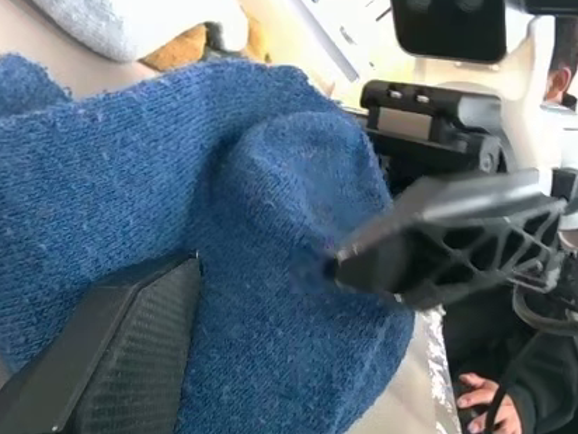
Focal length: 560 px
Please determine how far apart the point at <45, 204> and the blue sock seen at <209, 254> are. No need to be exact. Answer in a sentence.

The straight-line distance between the point at <45, 204> and the blue sock seen at <209, 254> is 36 mm.

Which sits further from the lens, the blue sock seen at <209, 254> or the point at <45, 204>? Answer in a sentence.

For the point at <45, 204> versus the blue sock seen at <209, 254>, the deeper object is the blue sock seen at <209, 254>.

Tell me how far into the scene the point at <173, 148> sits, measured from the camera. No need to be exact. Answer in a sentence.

Seen from the camera, the point at <173, 148> lies at a depth of 103 mm.

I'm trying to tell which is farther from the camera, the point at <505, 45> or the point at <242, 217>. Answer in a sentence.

Checking the point at <505, 45> against the point at <242, 217>, the farther from the camera turns out to be the point at <505, 45>.

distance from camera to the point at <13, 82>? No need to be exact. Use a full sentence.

The camera's distance to the point at <13, 82> comes out to 107 mm.

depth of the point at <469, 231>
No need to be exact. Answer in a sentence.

The point at <469, 231> appears at a camera distance of 107 mm.

